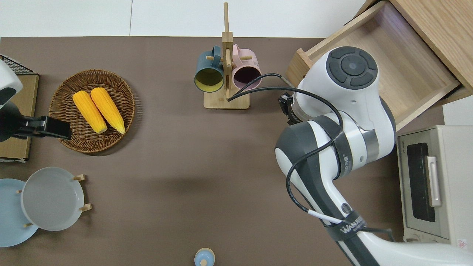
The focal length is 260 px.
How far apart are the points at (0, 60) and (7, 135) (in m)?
0.117
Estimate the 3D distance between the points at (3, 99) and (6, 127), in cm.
6.1
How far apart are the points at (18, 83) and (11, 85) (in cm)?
0.9
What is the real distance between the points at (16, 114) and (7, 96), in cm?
6.5
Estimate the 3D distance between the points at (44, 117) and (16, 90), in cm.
7.9
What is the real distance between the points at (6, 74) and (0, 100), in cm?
3.7
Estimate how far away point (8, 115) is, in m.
0.393
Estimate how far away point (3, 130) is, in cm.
39.2
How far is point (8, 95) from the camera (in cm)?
35.7
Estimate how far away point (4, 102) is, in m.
0.361
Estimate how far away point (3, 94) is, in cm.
35.0
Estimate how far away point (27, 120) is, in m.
0.431
